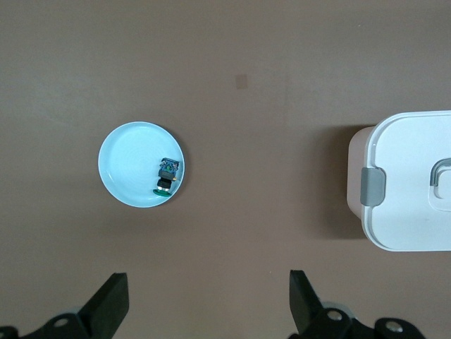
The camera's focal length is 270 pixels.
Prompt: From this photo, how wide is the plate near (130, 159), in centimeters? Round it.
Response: 19

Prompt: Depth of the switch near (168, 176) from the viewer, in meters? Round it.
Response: 0.57

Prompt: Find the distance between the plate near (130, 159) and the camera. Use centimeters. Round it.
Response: 59

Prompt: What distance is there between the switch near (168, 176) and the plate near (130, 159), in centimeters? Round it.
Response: 10

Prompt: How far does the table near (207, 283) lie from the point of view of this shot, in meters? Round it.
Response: 0.64

